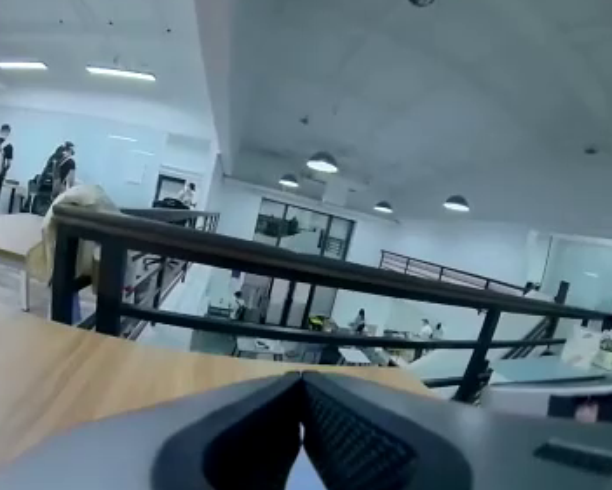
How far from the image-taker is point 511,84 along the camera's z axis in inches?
101.05

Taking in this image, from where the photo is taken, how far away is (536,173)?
3.98 meters

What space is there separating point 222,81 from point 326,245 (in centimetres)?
550.4

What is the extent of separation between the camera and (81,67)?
311.0 cm

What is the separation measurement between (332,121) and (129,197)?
390.9cm

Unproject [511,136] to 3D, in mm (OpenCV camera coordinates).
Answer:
(3416, -1775, 3566)

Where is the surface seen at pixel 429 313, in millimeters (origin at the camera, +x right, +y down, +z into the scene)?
(2936, 1611, 5845)

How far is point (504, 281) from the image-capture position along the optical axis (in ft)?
15.27

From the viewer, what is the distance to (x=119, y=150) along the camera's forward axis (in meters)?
3.96

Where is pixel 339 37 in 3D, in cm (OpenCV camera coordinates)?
(42.1, -250.5, 267.9)

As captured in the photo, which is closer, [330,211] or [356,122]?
[356,122]

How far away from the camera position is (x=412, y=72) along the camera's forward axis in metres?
2.99

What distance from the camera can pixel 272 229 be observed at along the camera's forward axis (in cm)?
666.4

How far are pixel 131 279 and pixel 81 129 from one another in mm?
5113

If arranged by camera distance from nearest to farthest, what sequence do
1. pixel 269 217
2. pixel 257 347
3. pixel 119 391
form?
pixel 119 391, pixel 257 347, pixel 269 217

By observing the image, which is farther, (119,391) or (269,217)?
(269,217)

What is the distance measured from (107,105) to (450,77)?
5.64m

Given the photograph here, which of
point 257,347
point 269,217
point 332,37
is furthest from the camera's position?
point 269,217

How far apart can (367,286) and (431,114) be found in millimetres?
4166

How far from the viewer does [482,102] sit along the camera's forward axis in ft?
10.20

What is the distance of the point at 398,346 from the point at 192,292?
7.896 feet

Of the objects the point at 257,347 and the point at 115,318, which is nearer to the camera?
the point at 115,318

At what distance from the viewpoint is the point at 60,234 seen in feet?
1.67
